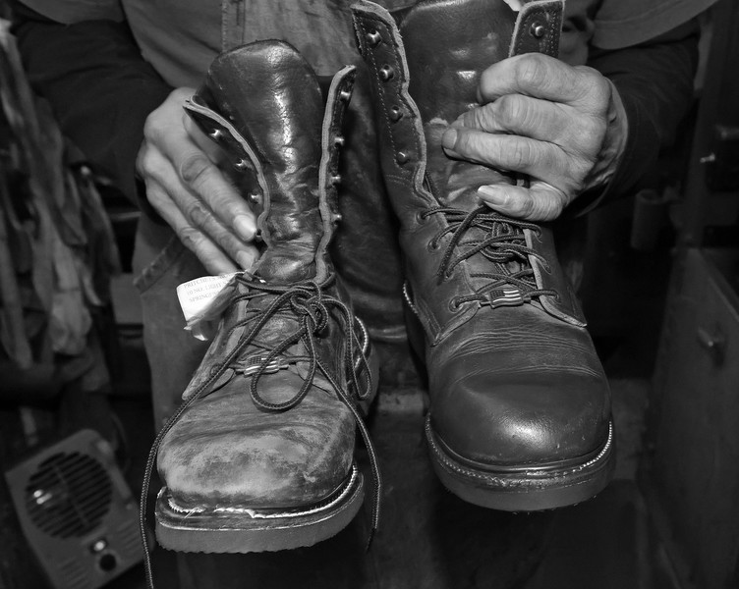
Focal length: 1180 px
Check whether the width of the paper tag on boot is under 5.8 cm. Yep
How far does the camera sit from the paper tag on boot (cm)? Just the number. 72.3
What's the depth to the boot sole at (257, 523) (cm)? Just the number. 61.4
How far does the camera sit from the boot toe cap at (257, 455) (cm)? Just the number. 62.8
